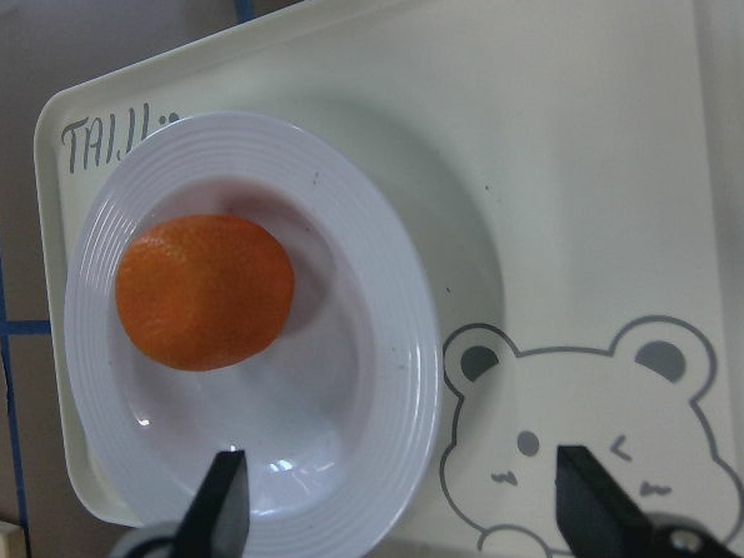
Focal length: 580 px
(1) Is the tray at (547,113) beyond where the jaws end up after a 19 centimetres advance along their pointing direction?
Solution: no
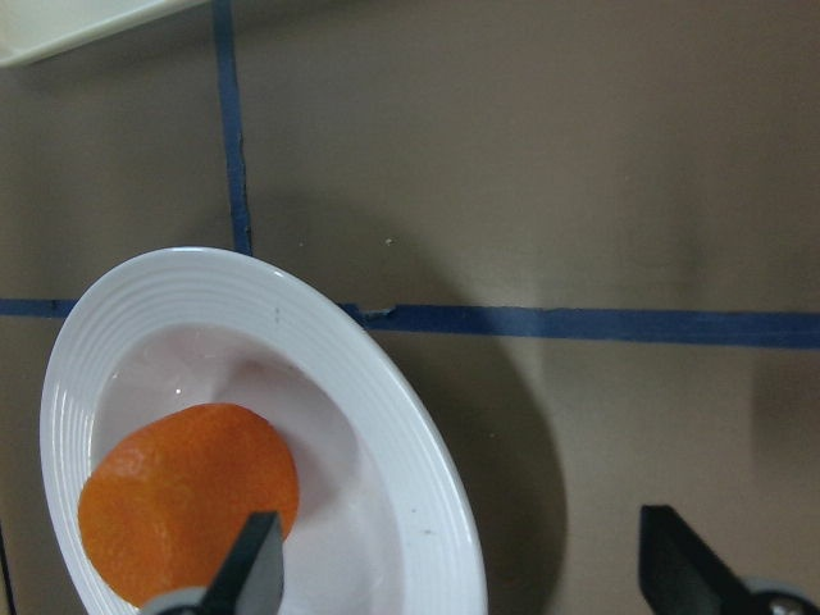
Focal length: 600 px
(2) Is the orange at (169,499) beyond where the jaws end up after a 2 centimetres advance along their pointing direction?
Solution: yes
